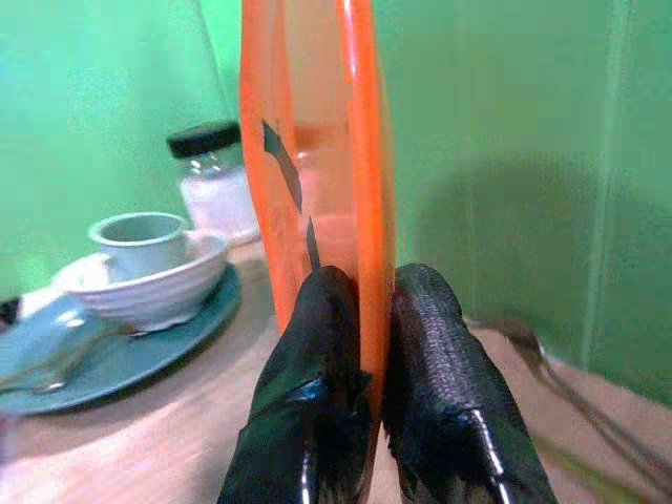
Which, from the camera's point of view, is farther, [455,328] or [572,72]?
[572,72]

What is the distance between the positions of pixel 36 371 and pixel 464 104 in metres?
0.39

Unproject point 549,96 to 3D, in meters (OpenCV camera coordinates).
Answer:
(0.099, -0.071, 0.195)

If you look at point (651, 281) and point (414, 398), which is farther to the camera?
point (651, 281)

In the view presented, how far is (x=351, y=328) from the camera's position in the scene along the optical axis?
0.07m

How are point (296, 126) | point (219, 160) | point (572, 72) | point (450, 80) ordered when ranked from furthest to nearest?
1. point (219, 160)
2. point (450, 80)
3. point (572, 72)
4. point (296, 126)

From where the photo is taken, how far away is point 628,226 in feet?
0.62

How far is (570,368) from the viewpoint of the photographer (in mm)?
266

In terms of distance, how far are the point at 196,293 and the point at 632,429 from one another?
305 millimetres

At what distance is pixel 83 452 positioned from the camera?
28.1 centimetres

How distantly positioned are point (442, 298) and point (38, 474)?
31.8 cm

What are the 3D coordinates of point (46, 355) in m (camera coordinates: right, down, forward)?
(-0.256, 0.093, 0.375)

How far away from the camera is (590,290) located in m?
0.22

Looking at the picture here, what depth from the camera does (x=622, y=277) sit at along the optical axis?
201 mm

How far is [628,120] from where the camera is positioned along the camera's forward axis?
0.562ft

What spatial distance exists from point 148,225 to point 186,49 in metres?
0.28

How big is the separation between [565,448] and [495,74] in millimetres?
199

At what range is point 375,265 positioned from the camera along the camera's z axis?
6.6 cm

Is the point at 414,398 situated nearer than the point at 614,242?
Yes

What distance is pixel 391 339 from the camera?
0.07 metres

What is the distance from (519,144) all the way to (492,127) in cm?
1.8

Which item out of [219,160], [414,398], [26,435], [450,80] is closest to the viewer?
[414,398]

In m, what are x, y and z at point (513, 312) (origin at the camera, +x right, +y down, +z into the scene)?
(0.113, 0.040, 0.270)
